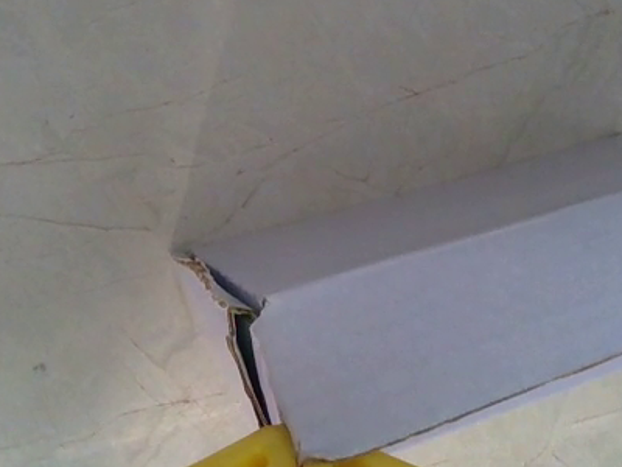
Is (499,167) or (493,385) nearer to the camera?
(493,385)

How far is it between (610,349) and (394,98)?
0.510ft

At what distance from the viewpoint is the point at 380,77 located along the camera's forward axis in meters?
0.24

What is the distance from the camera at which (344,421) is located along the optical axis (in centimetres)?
8.7

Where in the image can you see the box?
[521, 279]

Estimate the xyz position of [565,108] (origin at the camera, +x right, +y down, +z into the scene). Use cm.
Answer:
(10.9, -5.4, 26.3)

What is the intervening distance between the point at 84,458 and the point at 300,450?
0.564ft

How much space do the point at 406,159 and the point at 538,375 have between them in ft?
0.51

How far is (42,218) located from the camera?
0.675 ft

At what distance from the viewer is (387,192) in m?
0.24

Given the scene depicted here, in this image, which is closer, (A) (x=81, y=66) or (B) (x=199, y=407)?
(A) (x=81, y=66)

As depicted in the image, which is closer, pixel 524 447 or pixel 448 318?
pixel 448 318

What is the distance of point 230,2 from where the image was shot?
0.21m

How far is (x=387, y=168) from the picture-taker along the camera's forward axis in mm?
242

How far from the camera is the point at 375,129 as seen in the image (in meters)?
0.24

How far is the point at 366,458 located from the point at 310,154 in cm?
16.3

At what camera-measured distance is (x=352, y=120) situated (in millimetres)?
235

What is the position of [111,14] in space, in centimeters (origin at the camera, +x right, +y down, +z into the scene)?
(-6.7, -7.4, 20.3)
